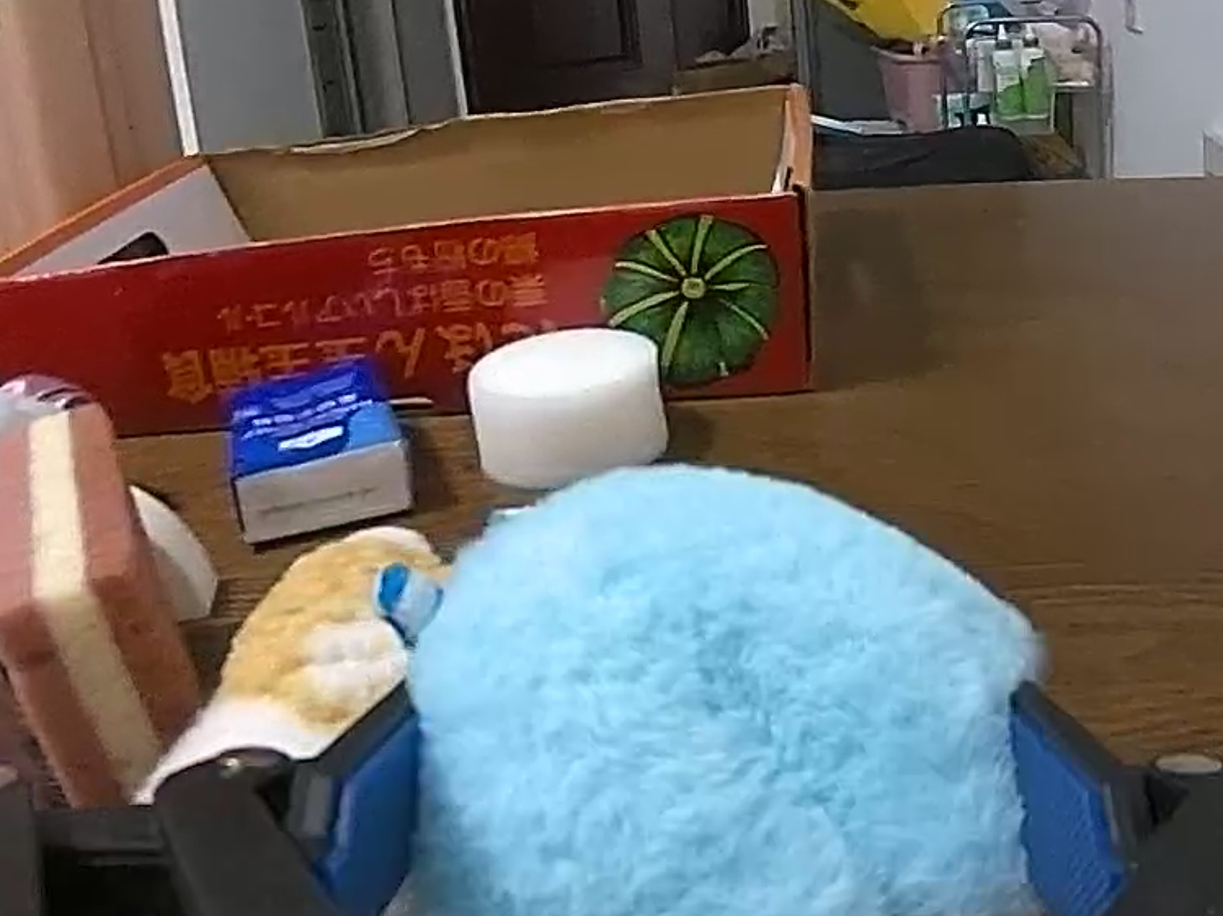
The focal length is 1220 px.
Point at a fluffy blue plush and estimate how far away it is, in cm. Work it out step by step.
Location: (714, 722)
Opposite edges: (423, 748), (1009, 752)
Span in the image = √((1009 - 423)² + (752 - 748)²) = 586 px
Real span ≈ 6.3 cm
Depth = focal length · real span / span in the image = 1220 · 6.3 / 586 = 13.1 cm
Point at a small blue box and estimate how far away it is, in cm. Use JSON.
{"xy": [314, 449], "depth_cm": 34.7}
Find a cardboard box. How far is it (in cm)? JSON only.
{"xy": [413, 250], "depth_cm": 39.8}
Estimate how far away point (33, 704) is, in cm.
19.6
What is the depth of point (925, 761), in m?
0.12
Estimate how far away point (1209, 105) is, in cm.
148.9
